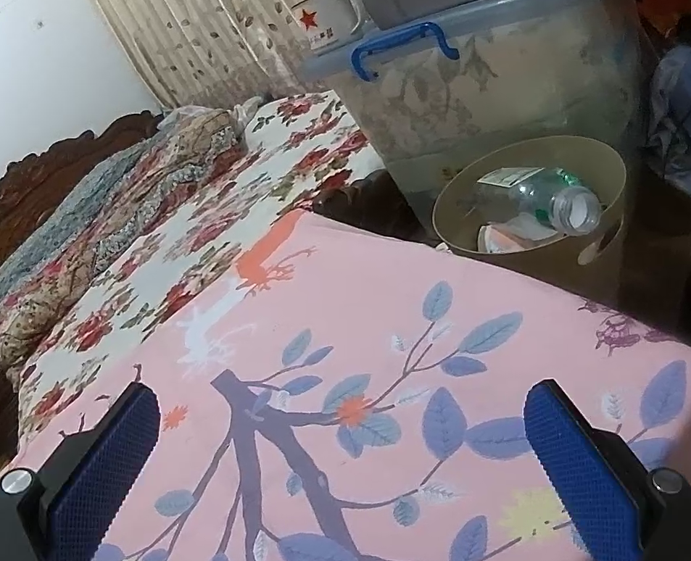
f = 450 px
The range from the camera to the tan wastebasket near (604,237) is 35.7 centimeters.
From the spot at (548,496) to the tan wastebasket near (604,237) it is 25.7 centimeters.
Along the camera's viewing axis, the spot at (548,496) is 19.3 centimeters out.
The image puts the spot at (336,428) at a depth of 30.3 centimeters.
